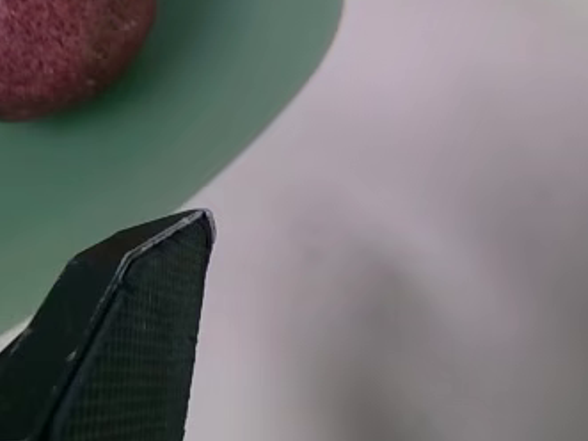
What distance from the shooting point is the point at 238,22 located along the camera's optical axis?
0.685 feet

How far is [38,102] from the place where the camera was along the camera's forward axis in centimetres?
16.2

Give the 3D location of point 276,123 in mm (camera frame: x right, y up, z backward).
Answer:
(-4, 26, -189)

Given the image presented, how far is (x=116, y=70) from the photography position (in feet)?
0.56

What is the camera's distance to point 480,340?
6.00 inches

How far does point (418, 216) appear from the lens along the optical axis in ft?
0.56

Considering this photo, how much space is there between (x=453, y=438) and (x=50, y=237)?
10.4 centimetres

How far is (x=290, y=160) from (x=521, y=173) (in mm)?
59

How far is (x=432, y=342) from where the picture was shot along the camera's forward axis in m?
0.15

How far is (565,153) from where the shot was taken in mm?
174

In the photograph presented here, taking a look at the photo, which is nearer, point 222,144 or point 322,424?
point 322,424

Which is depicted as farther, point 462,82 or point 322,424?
point 462,82

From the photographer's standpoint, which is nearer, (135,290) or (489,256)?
(135,290)

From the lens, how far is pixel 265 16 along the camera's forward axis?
0.686 ft

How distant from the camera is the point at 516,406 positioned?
14.4 cm

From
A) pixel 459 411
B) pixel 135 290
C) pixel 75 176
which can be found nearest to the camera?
pixel 135 290

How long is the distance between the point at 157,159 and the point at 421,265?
0.07m

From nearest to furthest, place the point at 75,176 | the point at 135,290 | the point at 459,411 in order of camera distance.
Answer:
the point at 135,290 → the point at 459,411 → the point at 75,176

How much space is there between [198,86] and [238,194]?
0.04 meters

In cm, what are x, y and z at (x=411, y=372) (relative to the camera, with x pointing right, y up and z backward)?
(2.5, -3.3, -15.1)

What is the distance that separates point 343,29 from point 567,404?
0.399 feet

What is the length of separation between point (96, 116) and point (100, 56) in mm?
34

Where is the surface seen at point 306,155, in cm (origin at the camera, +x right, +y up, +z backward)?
(0.3, 1.7, -18.3)
